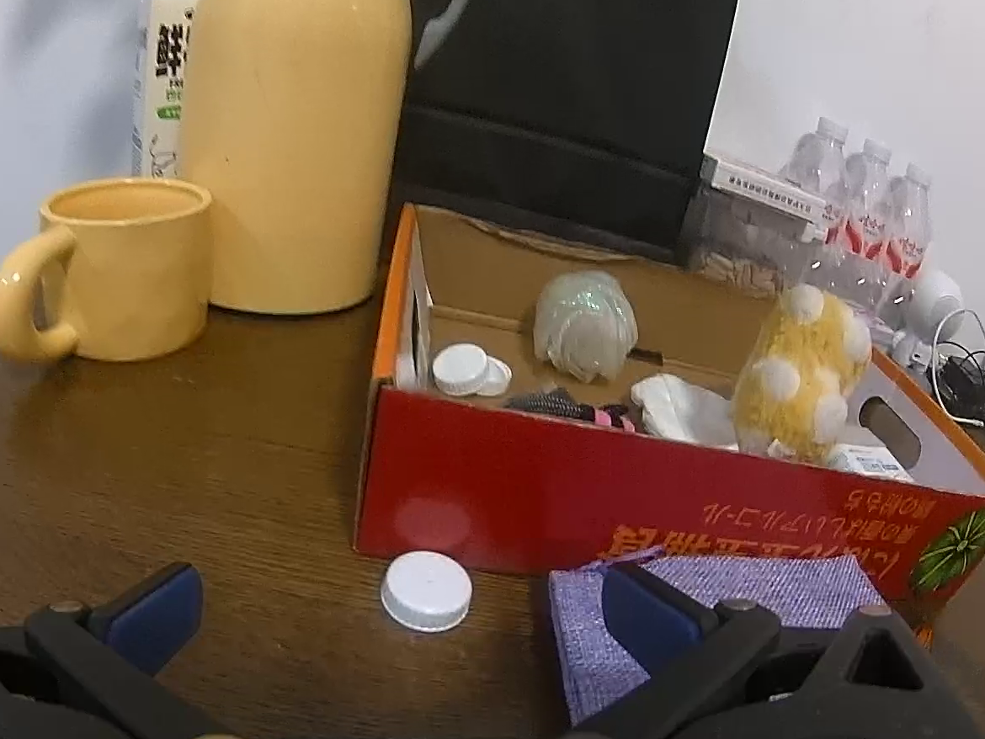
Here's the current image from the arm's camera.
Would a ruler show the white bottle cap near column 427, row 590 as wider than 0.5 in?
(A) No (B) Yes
(B)
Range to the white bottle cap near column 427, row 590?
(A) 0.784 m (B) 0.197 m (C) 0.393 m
(B)
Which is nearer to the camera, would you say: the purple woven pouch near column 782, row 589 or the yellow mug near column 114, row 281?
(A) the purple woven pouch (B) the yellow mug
(A)
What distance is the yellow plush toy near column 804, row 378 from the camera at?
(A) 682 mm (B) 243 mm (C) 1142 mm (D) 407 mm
(B)
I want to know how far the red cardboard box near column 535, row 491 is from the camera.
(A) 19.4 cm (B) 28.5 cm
(A)
